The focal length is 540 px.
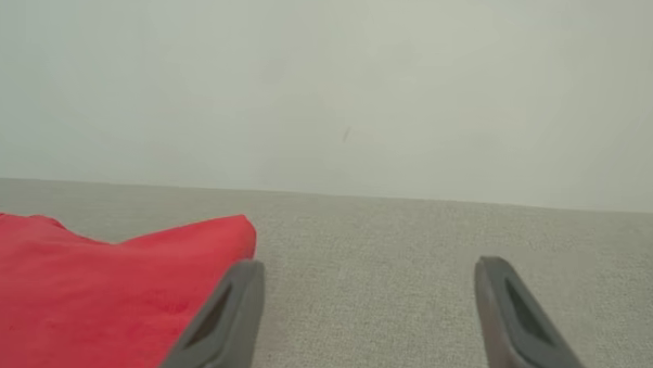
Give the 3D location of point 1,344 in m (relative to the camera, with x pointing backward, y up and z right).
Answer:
(-0.240, -0.070, -0.141)

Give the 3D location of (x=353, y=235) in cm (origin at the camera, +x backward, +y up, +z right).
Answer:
(-38.5, -3.7, 1.8)

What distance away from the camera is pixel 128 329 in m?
0.24

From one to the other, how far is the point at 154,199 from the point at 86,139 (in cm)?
34.0

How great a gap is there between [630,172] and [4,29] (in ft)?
2.57

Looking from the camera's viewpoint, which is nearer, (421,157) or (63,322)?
(63,322)

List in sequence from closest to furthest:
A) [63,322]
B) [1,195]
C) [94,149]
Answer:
[63,322] → [1,195] → [94,149]

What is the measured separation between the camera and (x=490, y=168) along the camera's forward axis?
0.62 metres

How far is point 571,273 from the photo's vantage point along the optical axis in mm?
324

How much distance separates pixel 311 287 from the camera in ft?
1.06

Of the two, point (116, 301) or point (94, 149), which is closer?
point (116, 301)

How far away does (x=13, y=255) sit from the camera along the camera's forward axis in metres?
0.30

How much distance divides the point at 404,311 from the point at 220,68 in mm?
469

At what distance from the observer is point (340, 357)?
0.858 ft

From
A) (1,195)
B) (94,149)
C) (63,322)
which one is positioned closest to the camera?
(63,322)

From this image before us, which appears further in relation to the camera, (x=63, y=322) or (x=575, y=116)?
(x=575, y=116)

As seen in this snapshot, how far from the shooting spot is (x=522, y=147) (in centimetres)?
60.3

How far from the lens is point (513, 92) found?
1.931 ft

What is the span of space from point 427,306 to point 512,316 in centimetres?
21.2

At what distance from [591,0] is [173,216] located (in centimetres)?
45.1

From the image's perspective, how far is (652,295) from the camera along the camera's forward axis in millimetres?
292

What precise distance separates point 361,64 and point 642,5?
294 mm

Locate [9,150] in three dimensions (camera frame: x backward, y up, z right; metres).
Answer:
(-0.816, 0.043, -0.445)
